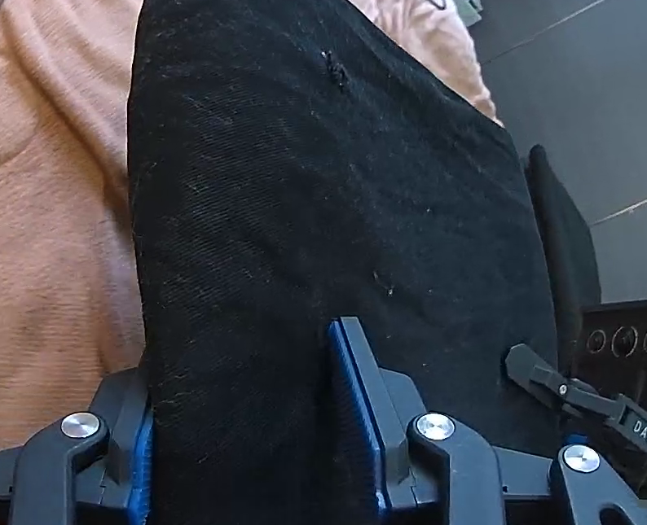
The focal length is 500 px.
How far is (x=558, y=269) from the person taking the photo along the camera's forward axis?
1.941ft

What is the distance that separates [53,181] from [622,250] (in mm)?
1553

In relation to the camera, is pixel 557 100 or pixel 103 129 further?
pixel 557 100

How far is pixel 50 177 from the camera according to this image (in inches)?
6.33

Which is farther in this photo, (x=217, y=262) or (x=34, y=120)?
(x=34, y=120)

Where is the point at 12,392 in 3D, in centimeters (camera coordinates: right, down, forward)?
(-9.2, 4.3, 12.9)

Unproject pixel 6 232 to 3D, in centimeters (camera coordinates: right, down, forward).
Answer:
(-10.4, -0.7, 14.2)

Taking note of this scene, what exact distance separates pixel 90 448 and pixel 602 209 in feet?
5.25

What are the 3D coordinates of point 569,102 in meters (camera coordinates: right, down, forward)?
(0.816, -0.485, 1.437)

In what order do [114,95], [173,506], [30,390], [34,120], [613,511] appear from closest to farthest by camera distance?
[613,511]
[173,506]
[30,390]
[34,120]
[114,95]

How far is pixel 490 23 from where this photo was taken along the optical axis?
5.200 feet

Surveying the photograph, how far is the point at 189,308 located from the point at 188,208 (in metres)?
0.02

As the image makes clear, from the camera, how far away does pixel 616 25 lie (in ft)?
4.36

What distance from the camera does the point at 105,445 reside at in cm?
7.4

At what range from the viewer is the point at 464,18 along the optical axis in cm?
156.0

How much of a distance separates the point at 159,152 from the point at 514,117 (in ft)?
5.42

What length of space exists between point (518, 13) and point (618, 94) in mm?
465

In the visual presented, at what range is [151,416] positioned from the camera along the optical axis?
0.09 metres

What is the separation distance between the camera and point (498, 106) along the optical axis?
158.0 centimetres

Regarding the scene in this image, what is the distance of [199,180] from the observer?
4.23 inches

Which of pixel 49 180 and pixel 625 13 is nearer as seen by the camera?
pixel 49 180

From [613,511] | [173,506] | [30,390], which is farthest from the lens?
[30,390]
